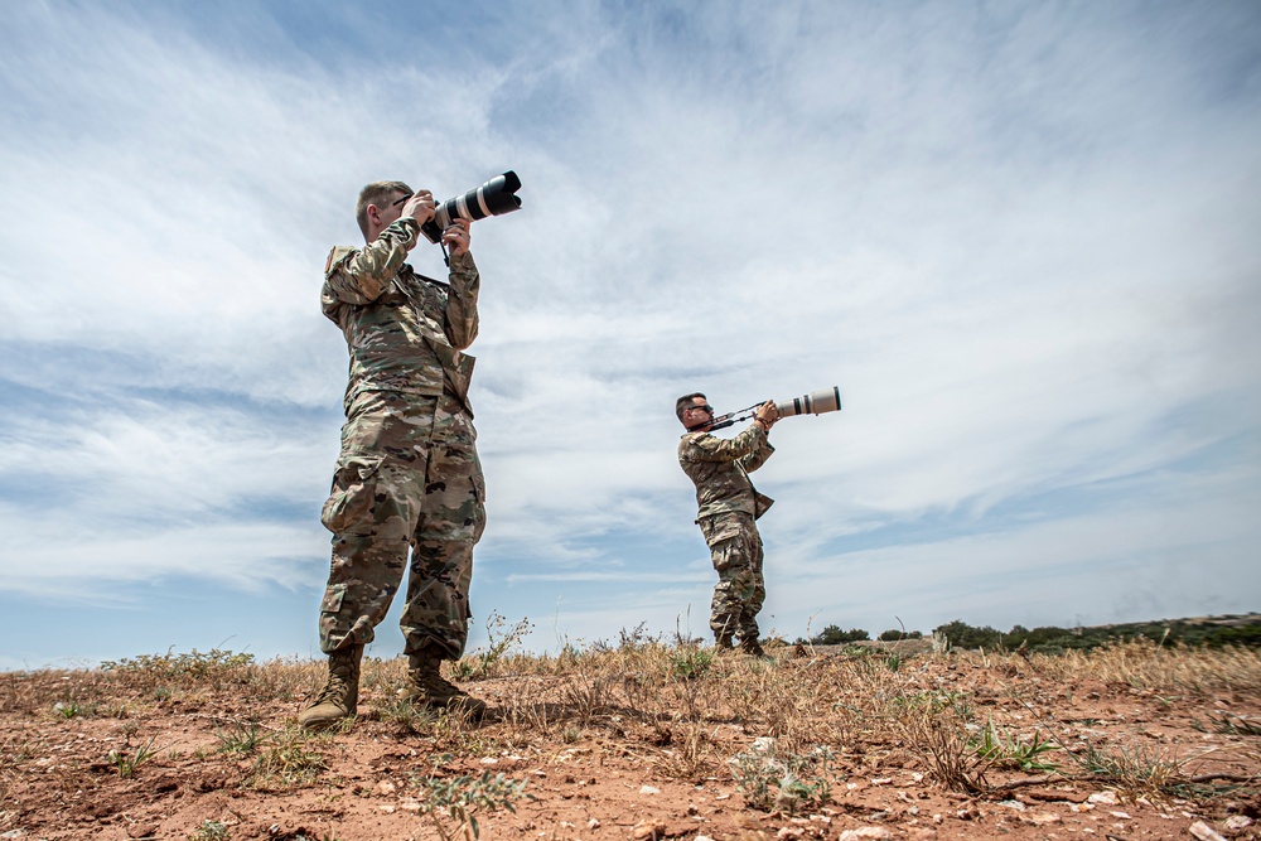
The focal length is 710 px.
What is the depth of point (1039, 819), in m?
2.053
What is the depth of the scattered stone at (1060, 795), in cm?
221.3
